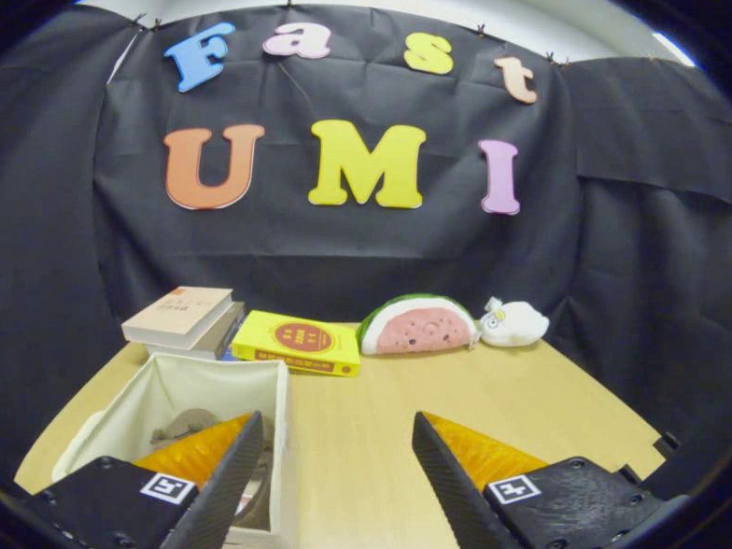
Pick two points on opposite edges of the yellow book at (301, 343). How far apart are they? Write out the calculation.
Real size: about 26.9 cm
Endpoints: (237, 332), (359, 354)
Apparent size = sqrt((359 - 237)^2 + (354 - 332)^2) = 124 px
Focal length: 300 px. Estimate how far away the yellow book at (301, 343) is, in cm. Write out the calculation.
Depth = focal length * real size / apparent size = 300 * 26.9 / 124 = 65.1 cm
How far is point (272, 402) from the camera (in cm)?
36.9
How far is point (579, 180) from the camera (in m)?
0.931
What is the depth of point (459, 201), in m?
0.939
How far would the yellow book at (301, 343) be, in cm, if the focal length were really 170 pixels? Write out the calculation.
Depth = focal length * real size / apparent size = 170 * 26.9 / 124 = 36.9 cm
